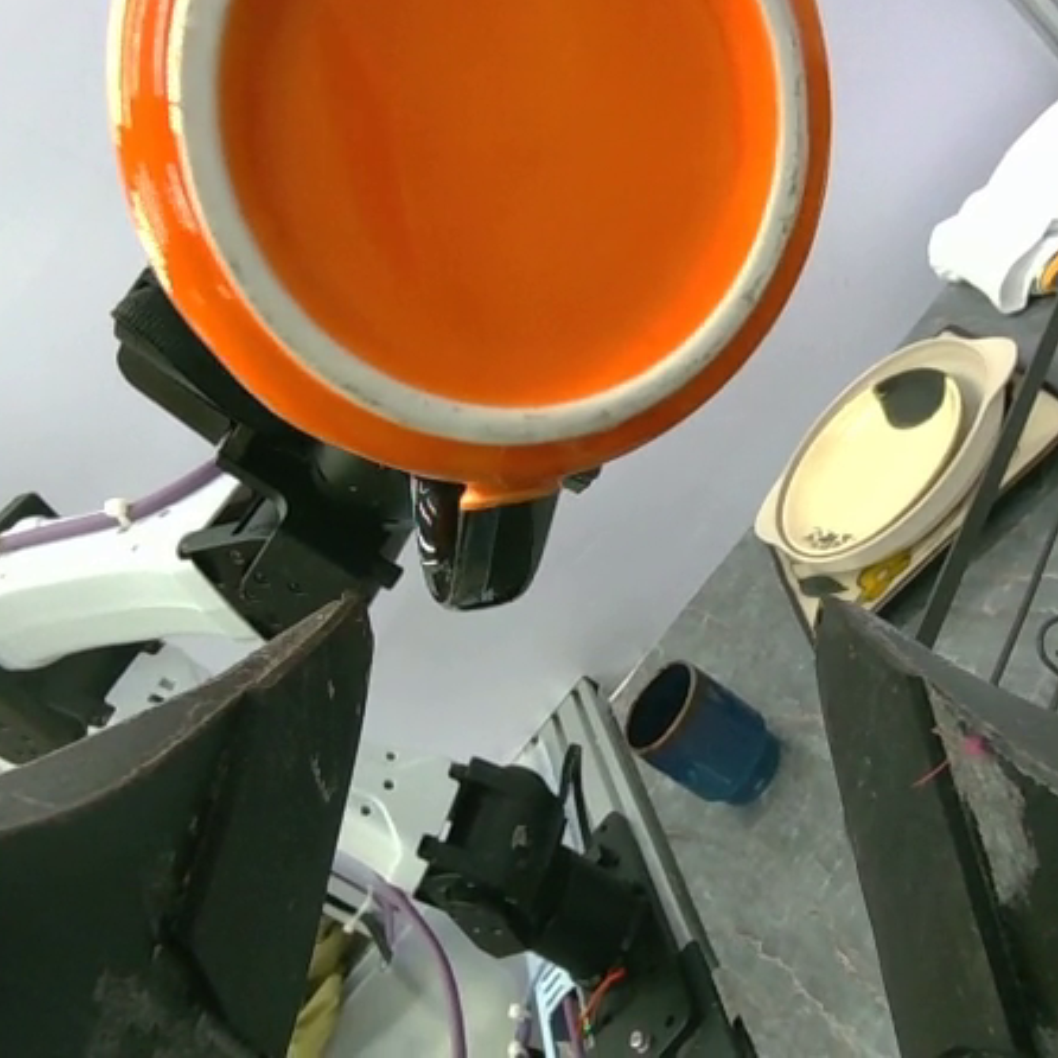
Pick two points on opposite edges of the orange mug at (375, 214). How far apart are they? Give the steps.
Real size: about 7.8 cm
Edge pixels: (134, 214), (817, 214)
Apparent size = 817 - 134 = 683 px
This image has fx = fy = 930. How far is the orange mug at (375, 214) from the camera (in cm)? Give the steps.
Distance from the camera = focal length * real size / apparent size = 930 * 7.8 / 683 = 10.6 cm
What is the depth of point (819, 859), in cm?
48.8
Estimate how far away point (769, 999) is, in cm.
45.6
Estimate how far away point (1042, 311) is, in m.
0.64
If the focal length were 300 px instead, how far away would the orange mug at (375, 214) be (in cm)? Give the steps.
Distance from the camera = focal length * real size / apparent size = 300 * 7.8 / 683 = 3.4 cm
